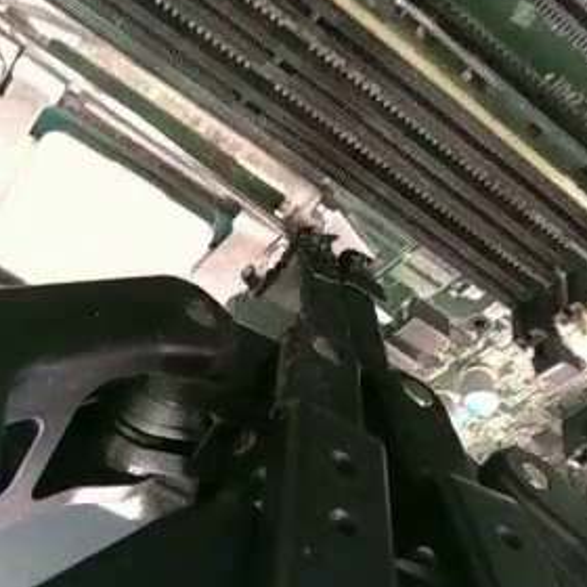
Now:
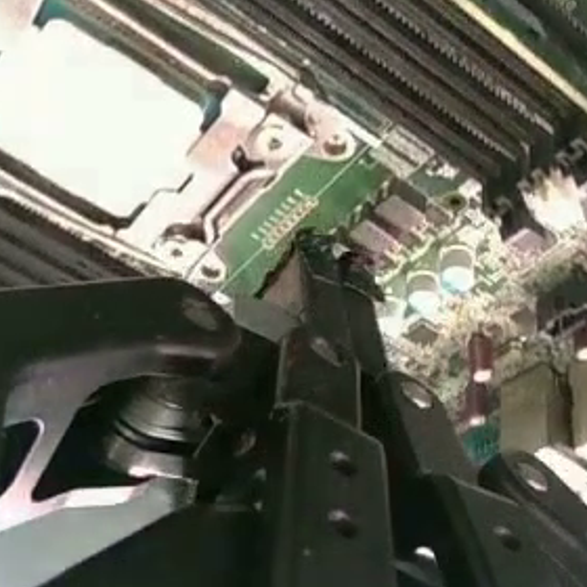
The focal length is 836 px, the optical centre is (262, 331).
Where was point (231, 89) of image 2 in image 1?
[244, 207]
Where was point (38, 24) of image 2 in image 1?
[35, 134]
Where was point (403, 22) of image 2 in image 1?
[434, 143]
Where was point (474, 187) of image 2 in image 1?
[501, 310]
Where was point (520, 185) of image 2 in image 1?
[557, 318]
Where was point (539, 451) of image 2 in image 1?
hidden
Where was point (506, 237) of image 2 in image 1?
[539, 369]
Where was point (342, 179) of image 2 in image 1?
hidden
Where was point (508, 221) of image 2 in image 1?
[541, 352]
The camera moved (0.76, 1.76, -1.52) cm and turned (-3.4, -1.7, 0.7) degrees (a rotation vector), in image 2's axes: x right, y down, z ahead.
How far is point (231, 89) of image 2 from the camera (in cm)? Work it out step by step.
In image 1: (244, 207)
Lens distortion: small
Corrected for the turn = (244, 207) rotated by (3.4, 1.7, -0.7) degrees = (267, 156)
Shift in y = 156 - 89 = 67 px
Pixels from centre = 156 - 331 = -175 px
Depth = (focal length * move down - pixels from centre * move ahead) / shift = (836 * 1.76 - (-175) * (-1.52)) / 67 = (1471.36 - 266) / 67 = 1205.36 / 67 = 18.0 cm
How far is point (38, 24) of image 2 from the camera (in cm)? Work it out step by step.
In image 1: (35, 134)
Lens distortion: small
Corrected for the turn = (35, 134) rotated by (3.4, 1.7, -0.7) degrees = (55, 85)
Shift in y = 85 - 24 = 61 px
Pixels from centre = 85 - 331 = -246 px
Depth = (focal length * move down - pixels from centre * move ahead) / shift = (836 * 1.76 - (-246) * (-1.52)) / 61 = (1471.36 - 373.92) / 61 = 1097.44 / 61 = 18.0 cm
